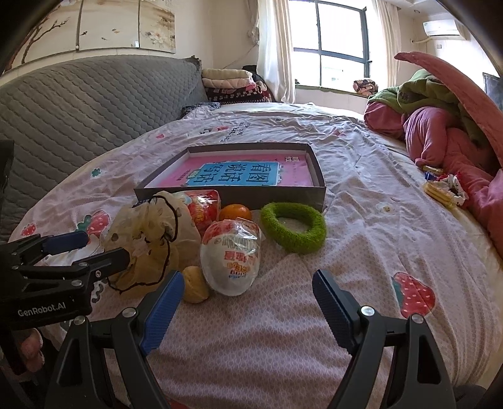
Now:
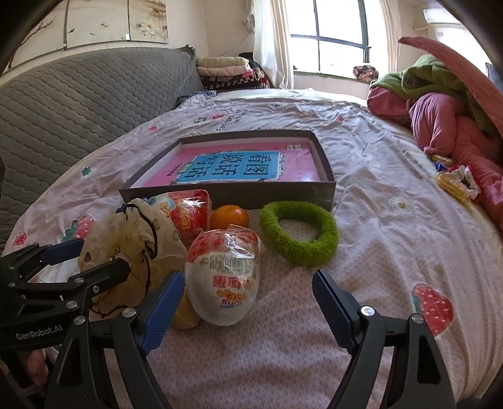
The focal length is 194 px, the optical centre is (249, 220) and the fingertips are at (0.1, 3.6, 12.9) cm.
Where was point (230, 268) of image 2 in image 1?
[238, 245]
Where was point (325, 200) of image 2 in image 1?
[316, 203]
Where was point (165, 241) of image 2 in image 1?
[183, 228]
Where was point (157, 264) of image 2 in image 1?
[175, 247]
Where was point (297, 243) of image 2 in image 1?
[291, 232]
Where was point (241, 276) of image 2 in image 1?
[246, 252]
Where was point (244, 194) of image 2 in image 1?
[247, 197]
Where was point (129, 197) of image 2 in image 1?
[145, 195]
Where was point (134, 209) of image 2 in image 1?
[159, 199]
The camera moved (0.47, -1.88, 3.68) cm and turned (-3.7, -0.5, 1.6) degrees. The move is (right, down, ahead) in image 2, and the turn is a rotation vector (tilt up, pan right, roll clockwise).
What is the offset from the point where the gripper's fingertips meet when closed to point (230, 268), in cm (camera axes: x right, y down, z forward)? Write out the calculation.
Match in image 1: (238, 245)
Lens distortion: small
With the camera's turn undone = (238, 245) rotated by (3.7, 0.5, -1.6) degrees = (240, 233)
Shift in y = 233 − 268 = -35 px
Pixels from centre = 233 − 220 = 13 px
Depth = (focal length × move down − pixels from centre × move ahead) ÷ shift = (194 × (-1.88) − 13 × 3.68) ÷ (-35) = (-364.72 − 47.84) ÷ (-35) = -412.56 ÷ (-35) = 11.8 cm
Right of the camera = (x − centre x) × depth ÷ focal length = (230 − 249) × 11.8 ÷ 194 = -1.2 cm
Down from the camera = (y − centre y) × depth ÷ focal length = (268 − 220) × 11.8 ÷ 194 = 2.9 cm
From the fingertips = (right, down, depth) − fingertips = (-1.2, 2.9, 11.8) − (0.1, 3.6, 12.9) = (-1.3, -0.7, -1.1) cm
Between the fingers? yes
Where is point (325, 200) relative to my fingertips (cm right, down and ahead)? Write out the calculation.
Match in image 1: (316, 203)
Lens distortion: small
With the camera's turn undone = (316, 203) rotated by (3.7, 0.5, -1.6) degrees = (318, 188)
Shift in y = 188 − 200 = -12 px
Pixels from centre = 188 − 220 = -32 px
Depth = (focal length × move down − pixels from centre × move ahead) ÷ shift = (194 × (-1.88) − (-32) × 3.68) ÷ (-12) = (-364.72 − (-117.76)) ÷ (-12) = -246.96 ÷ (-12) = 20.6 cm
Right of the camera ≈ 8.5 cm
Down from the camera ≈ -2.2 cm
From the fingertips = (right, down, depth) − fingertips = (8.5, -2.2, 20.6) − (0.1, 3.6, 12.9) = (8.4, -5.8, 7.7) cm
Between the fingers? no
